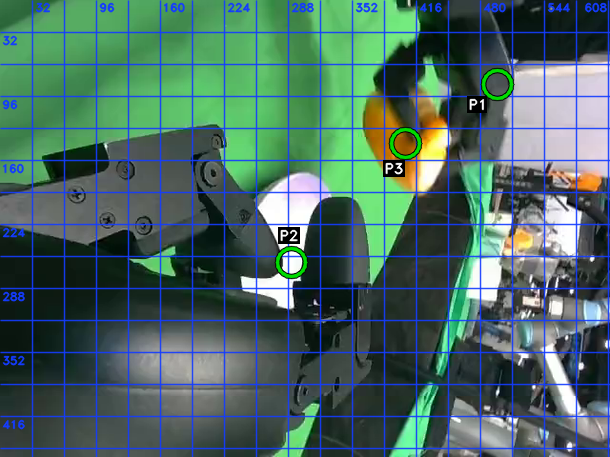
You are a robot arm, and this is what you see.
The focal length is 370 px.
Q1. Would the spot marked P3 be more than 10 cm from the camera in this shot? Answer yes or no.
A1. yes

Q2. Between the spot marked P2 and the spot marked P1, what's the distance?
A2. roughly 22.0 cm

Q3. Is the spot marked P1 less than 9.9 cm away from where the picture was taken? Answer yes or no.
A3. no

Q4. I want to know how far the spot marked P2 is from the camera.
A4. roughly 35.4 cm

